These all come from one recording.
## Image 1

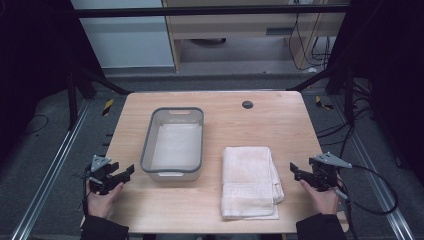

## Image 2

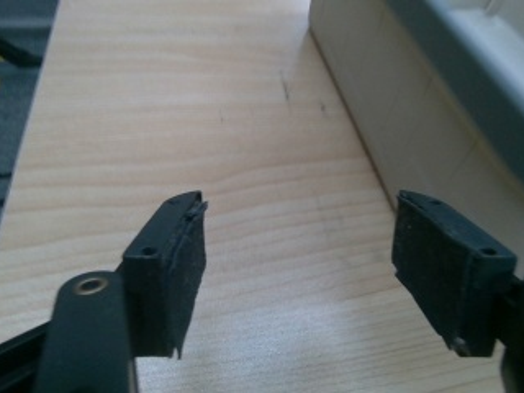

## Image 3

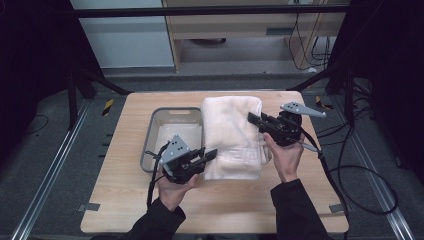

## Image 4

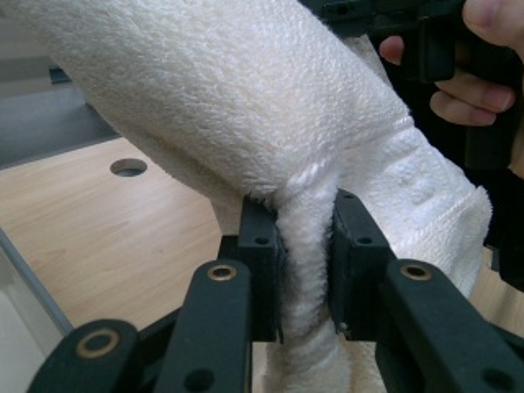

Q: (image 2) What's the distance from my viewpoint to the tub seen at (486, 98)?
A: That's 104 mm.
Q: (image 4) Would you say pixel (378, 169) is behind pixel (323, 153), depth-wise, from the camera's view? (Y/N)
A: Y
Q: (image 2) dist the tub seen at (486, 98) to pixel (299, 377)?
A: Roughly 113 mm.
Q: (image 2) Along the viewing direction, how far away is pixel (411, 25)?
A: Its depth is about 134 mm.
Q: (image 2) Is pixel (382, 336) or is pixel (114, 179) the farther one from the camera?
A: Pixel (114, 179), it's more distant.
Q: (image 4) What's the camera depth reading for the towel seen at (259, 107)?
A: Depth: 88 mm.
